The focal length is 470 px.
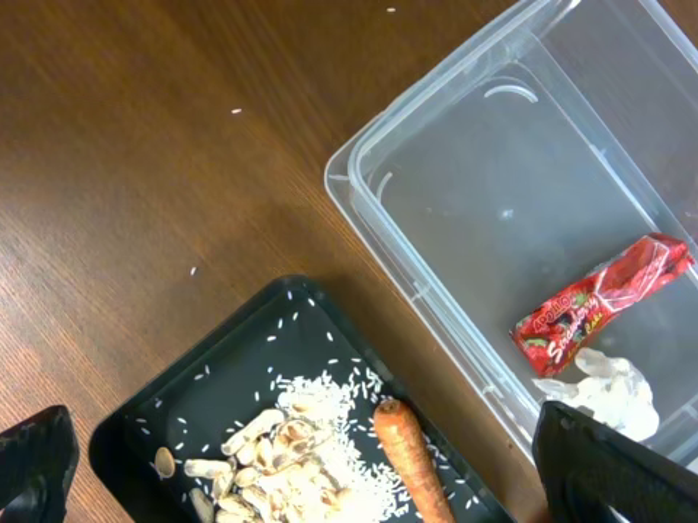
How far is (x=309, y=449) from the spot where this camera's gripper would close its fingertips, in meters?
0.257

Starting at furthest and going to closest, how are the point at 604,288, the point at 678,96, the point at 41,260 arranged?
the point at 604,288 > the point at 41,260 > the point at 678,96

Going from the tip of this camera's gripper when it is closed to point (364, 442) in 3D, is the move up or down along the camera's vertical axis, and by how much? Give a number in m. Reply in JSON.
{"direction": "down", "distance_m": 0.096}

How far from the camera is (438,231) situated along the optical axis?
0.349 m

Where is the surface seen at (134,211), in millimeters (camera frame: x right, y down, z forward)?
(-153, -36, 325)

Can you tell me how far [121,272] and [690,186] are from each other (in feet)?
1.286

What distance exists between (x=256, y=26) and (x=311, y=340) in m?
0.231

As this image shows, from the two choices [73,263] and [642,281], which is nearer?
[73,263]

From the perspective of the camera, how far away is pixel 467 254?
35.1 centimetres

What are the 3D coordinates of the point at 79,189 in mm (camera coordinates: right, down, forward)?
(-193, -51, 321)

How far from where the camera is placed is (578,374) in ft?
1.151

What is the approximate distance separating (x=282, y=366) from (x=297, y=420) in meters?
0.039

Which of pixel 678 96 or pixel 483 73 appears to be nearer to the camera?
pixel 678 96

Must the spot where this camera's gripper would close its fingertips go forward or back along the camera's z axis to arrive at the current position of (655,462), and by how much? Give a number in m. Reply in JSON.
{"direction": "back", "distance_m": 0.023}

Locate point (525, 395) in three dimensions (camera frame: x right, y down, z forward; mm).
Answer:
(114, 88, 317)

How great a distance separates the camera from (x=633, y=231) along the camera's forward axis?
0.366 m

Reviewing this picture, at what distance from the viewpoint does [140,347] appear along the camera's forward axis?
32.4 cm

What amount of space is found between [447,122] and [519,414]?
0.706 feet

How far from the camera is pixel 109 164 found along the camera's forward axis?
1.061 ft

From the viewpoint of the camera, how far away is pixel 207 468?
324 mm

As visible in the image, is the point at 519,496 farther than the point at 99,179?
Yes

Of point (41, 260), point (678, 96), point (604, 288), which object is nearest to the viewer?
point (678, 96)

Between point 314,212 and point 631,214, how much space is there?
23.5cm

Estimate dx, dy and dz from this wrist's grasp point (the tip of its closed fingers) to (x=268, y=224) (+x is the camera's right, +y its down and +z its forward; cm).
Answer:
(-4.9, -6.1, 24.1)

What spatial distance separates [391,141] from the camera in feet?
1.117

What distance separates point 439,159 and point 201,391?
0.783 ft

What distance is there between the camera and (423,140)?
347 mm
